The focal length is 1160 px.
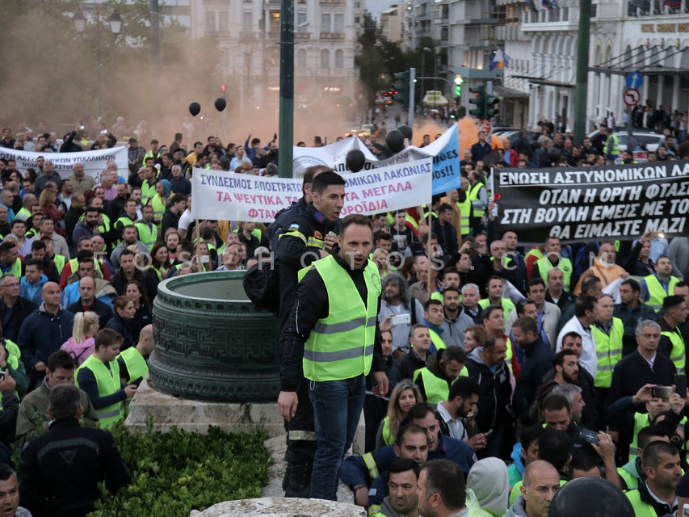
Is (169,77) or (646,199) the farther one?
(169,77)

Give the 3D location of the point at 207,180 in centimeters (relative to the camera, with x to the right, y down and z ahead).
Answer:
(-145, -83, 1232)

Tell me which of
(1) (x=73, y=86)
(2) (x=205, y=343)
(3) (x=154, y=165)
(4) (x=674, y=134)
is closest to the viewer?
(2) (x=205, y=343)

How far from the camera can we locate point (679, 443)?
7635 mm

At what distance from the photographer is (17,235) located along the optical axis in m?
13.3

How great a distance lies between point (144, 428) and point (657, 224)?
7904mm

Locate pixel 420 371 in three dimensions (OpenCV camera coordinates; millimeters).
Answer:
(563, 841, 8606)

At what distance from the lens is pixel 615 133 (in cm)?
3033

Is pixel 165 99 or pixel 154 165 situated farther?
pixel 165 99

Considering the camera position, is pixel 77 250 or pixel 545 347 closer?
pixel 545 347

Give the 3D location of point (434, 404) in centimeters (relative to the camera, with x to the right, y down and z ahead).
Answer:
(65, 106, 844)

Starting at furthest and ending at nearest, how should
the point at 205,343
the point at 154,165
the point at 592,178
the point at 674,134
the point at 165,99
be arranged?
1. the point at 165,99
2. the point at 674,134
3. the point at 154,165
4. the point at 592,178
5. the point at 205,343

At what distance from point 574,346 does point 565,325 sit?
2.20ft

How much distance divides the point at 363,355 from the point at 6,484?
1.88 m

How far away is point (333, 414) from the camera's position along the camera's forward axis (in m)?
5.97

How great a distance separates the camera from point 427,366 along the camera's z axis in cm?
864

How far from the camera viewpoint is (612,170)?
1297 cm

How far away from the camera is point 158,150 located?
2343cm

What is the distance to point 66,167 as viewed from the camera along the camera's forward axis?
1926cm

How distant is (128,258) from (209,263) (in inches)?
38.9

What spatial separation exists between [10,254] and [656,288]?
669 cm

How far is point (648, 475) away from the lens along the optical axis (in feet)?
21.6

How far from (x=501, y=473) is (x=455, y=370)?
2.34 m
